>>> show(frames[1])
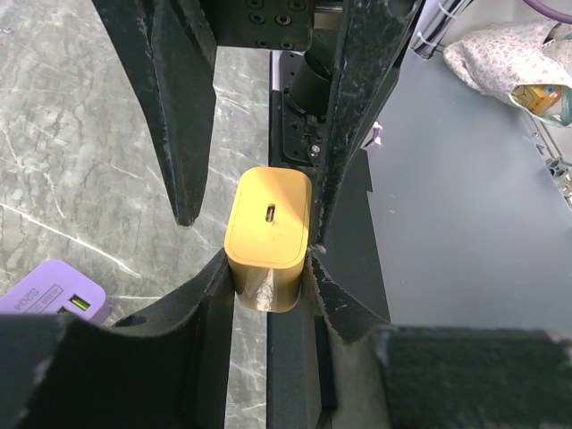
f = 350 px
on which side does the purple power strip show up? left
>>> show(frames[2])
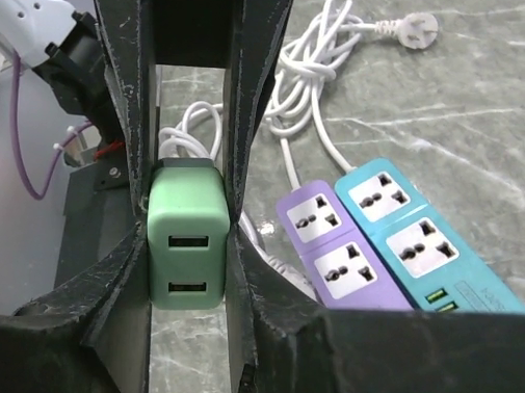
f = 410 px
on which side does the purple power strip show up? right
